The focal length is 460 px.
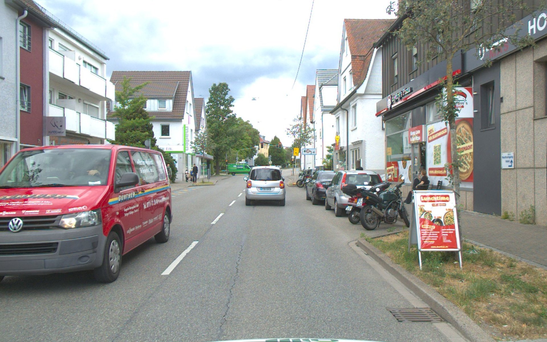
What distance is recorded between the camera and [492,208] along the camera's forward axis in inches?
526

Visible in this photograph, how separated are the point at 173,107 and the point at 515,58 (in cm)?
4459

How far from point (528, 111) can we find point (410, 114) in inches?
414

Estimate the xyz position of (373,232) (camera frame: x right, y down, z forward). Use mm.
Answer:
(2324, 1477, 11141)

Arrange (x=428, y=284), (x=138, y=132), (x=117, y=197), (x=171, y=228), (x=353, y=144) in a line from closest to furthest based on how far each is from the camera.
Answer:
(x=428, y=284) < (x=117, y=197) < (x=171, y=228) < (x=353, y=144) < (x=138, y=132)

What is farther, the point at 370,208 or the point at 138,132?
the point at 138,132

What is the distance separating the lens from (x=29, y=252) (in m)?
5.82

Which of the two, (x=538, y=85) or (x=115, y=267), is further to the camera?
(x=538, y=85)

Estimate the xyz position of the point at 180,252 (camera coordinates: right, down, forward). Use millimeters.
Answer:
(-1797, 1478, 8461)

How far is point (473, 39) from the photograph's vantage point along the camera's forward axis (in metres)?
7.29

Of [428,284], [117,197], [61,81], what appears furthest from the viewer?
[61,81]

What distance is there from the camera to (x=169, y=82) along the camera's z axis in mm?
55569

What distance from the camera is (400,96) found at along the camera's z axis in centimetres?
2071

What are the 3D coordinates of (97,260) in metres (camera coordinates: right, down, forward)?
(-2.45, 1.20, 6.26)

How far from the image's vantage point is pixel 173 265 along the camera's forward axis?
7.32m

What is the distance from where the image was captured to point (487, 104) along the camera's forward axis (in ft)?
45.5

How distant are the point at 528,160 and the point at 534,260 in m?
4.96

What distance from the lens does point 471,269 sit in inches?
265

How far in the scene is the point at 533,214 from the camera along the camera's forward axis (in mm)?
11123

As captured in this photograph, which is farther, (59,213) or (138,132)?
(138,132)

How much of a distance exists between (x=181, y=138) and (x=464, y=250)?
155 feet

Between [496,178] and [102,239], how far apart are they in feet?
36.2

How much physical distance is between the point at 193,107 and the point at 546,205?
173 ft
